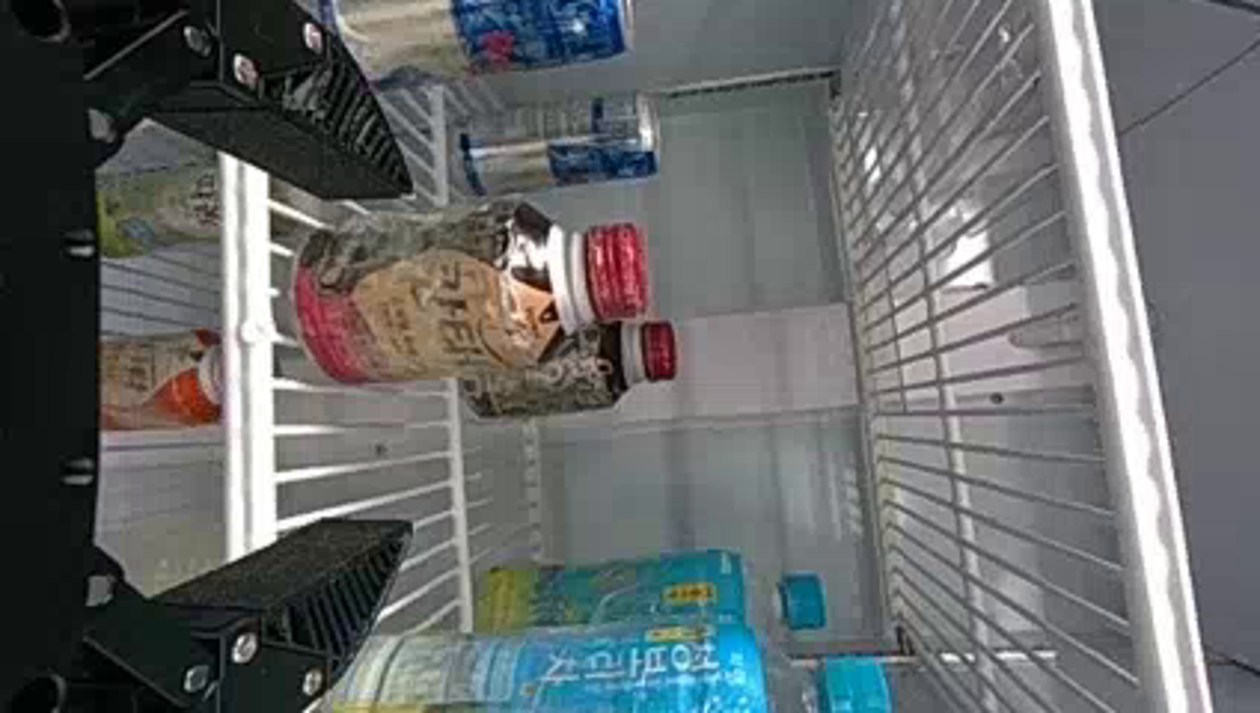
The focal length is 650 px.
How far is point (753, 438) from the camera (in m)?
0.543
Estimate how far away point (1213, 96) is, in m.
0.390
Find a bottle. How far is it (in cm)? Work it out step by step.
Pixel: (438, 295)
Edge pixels: (296, 309), (642, 270)
Span in the image = sqrt((642 - 296)**2 + (309 - 270)**2) = 348 px
True span ~ 12.6 cm
Distance from the camera = focal length * true span / span in the image = 650 * 12.6 / 348 = 23.5 cm
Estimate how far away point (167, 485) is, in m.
0.546
